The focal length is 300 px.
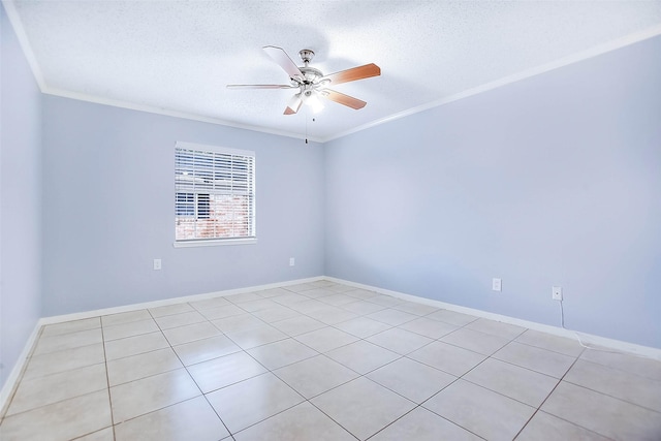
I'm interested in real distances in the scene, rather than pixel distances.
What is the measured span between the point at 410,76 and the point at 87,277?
3.81 metres

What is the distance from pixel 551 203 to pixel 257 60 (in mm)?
2783

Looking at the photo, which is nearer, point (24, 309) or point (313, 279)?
point (24, 309)

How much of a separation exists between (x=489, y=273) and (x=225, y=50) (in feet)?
10.2

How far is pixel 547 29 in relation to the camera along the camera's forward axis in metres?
2.14

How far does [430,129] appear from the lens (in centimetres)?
355

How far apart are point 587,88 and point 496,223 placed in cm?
131

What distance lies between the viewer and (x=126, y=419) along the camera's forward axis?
5.16 ft

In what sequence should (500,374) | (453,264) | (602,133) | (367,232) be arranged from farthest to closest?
(367,232), (453,264), (602,133), (500,374)

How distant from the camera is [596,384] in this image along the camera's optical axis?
1874 mm

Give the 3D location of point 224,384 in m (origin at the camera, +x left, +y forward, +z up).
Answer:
(0.67, 1.91, -1.03)

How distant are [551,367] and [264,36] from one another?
3.06 m

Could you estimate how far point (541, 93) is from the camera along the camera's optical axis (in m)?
2.70

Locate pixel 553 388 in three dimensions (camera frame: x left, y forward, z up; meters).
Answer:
(-1.34, 1.84, -1.02)

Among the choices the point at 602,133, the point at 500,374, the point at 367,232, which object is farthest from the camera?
the point at 367,232

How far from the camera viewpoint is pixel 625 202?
2.32 m

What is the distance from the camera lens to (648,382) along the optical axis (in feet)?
6.18

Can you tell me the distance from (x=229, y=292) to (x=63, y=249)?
1813mm

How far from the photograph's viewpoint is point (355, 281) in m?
4.55

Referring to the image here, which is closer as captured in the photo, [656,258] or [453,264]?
[656,258]

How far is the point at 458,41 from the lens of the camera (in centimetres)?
227

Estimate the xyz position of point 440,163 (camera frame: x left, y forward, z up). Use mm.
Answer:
(-1252, 3459, 647)

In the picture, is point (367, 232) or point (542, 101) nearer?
point (542, 101)
